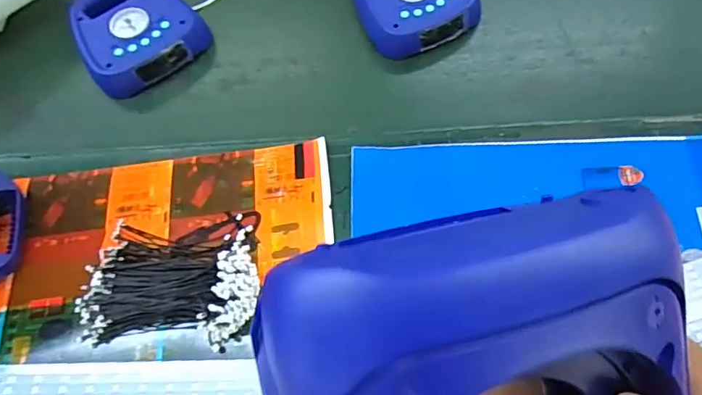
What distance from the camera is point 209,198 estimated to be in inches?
23.51

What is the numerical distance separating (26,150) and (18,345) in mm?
239

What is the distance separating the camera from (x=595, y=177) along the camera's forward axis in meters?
0.55

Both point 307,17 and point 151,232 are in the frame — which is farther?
point 307,17

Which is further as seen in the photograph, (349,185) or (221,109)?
(221,109)

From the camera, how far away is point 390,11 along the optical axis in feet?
2.08

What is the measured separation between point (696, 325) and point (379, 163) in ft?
1.29

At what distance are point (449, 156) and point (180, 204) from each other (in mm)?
331

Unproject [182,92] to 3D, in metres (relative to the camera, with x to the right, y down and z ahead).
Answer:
(-0.225, -0.143, 0.670)

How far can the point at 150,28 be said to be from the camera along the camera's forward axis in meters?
0.66

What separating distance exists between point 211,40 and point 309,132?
0.21 meters

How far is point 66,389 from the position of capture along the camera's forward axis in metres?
0.53

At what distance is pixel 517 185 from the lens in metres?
0.56

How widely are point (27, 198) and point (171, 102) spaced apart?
0.648 feet

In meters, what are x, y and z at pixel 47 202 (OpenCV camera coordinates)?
(-0.359, 0.004, 0.616)

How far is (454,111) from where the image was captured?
23.27 inches

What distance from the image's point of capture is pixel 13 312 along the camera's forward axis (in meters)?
0.57

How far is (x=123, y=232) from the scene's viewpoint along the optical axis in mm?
590

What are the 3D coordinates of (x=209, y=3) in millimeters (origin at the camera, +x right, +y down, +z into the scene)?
(-201, -281, 705)

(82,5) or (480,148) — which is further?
(82,5)

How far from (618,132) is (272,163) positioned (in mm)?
436
